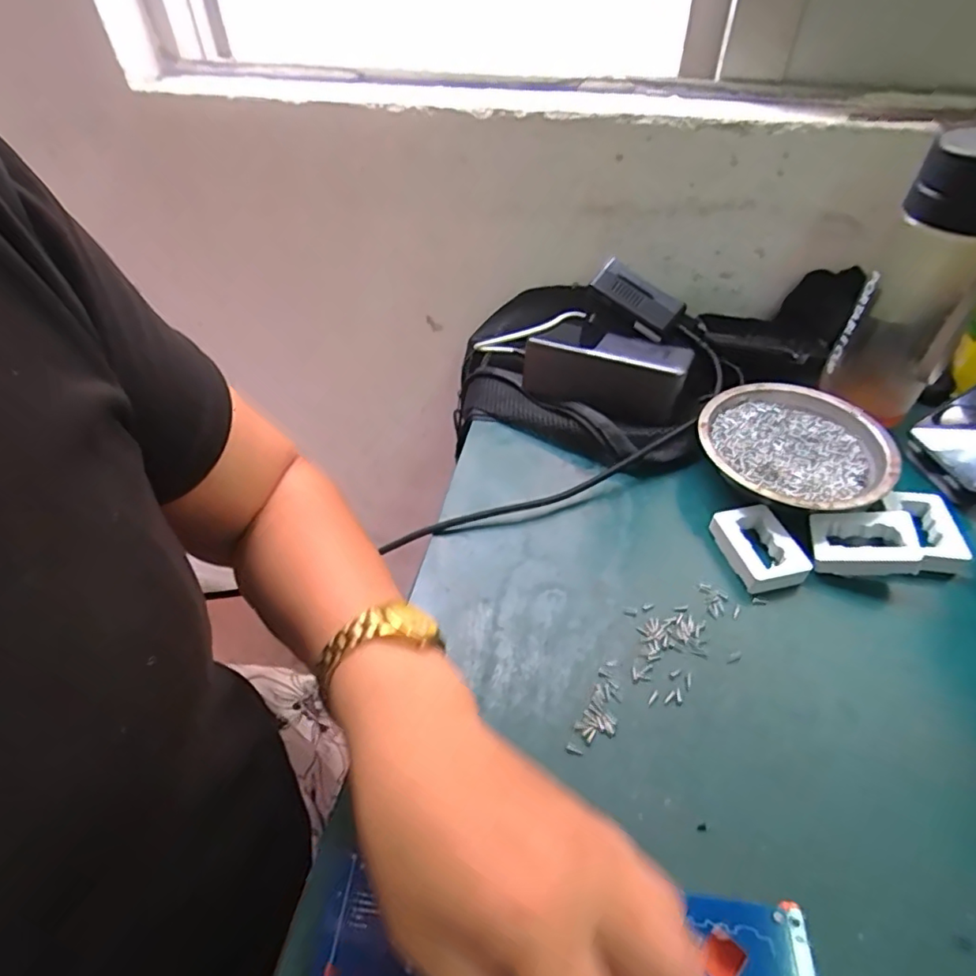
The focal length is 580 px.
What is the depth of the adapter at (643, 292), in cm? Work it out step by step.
Opposite edges: (598, 272), (674, 324)
True size ≈ 7.5 cm
Size in pixels = √((674 − 598)² + (324 − 272)²) = 92 px
Distance = focal length × true size / size in pixels = 580 × 7.5 / 92 = 47.3 cm
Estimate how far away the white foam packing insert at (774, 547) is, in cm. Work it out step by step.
Opposite edges: (731, 509), (786, 588)
True size ≈ 6.3 cm
Size in pixels = √((786 − 731)² + (588 − 509)²) = 96 px
Distance = focal length × true size / size in pixels = 580 × 6.3 / 96 = 38.1 cm
